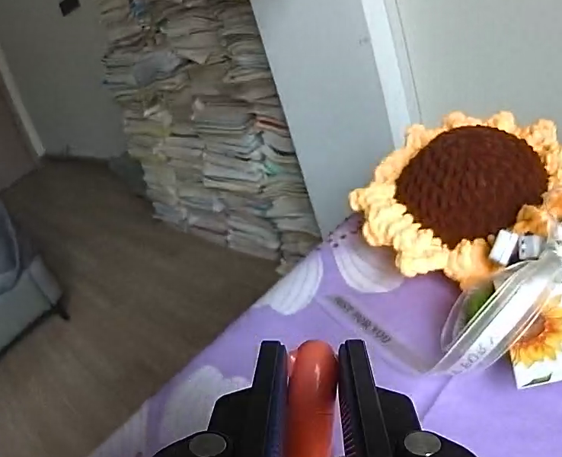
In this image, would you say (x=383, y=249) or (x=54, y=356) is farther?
(x=54, y=356)

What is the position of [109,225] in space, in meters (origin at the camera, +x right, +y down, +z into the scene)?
(-0.738, -0.012, 1.926)

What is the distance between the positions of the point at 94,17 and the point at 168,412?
6.852 ft

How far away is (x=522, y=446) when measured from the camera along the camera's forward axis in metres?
0.22

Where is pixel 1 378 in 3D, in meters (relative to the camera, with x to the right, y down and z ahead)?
(-0.883, 0.464, 1.234)

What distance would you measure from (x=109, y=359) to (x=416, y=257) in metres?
1.09

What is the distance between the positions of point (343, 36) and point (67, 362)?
44.80 inches

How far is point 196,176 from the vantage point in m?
1.42

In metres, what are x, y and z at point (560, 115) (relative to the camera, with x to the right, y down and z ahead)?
(0.395, -0.163, 0.568)

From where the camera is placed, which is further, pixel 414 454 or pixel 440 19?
pixel 440 19

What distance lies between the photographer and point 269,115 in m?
1.04

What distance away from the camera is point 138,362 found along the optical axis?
1158 mm

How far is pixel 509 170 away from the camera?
1.082 feet

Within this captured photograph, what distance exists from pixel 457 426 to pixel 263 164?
0.96 meters

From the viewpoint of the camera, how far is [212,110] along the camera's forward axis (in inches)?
46.42

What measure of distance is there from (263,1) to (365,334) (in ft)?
2.04

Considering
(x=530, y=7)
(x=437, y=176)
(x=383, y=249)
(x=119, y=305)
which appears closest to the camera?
(x=437, y=176)

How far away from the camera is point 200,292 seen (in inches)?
52.62

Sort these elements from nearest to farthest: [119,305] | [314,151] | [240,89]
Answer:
[314,151] < [240,89] < [119,305]

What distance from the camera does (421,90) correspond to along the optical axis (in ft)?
2.34

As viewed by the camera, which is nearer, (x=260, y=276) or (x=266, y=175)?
(x=266, y=175)

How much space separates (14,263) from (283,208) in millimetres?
818

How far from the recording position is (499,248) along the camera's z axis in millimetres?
297
